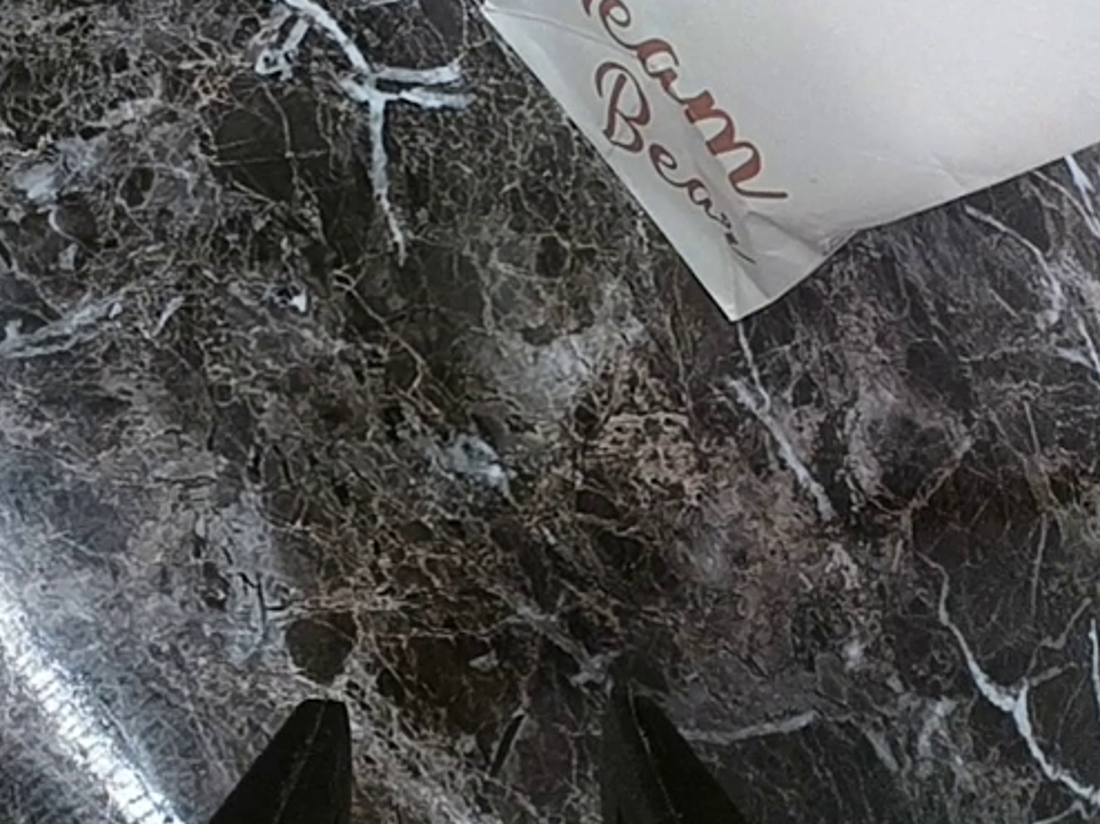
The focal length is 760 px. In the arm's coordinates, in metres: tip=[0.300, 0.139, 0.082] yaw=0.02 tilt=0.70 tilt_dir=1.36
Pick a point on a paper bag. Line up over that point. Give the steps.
Paper bag: pixel (818, 23)
Spot straight below the gripper: (417, 649)
Error right in the image ≈ 0.052 m
Error up in the image ≈ 0.102 m
Image right, in the arm's axes = (cos(yaw), sin(yaw)) = (cos(0.02), sin(0.02)) = (1.000, 0.020)
Image up, in the arm's axes = (-sin(yaw), cos(yaw)) = (-0.020, 1.000)
Move = error right × image right + error up × image up = 0.052 × (1.000, 0.020) + 0.102 × (-0.020, 1.000) = (0.050, 0.103) m
New position = tip + move = (0.300, 0.139) + (0.050, 0.103) = (0.350, 0.242) m
Distance to move = √(0.050² + 0.103²) = 0.114 m
Lined up before the move (within 0.02 m)? 0.114 ≥ 0.02, so no
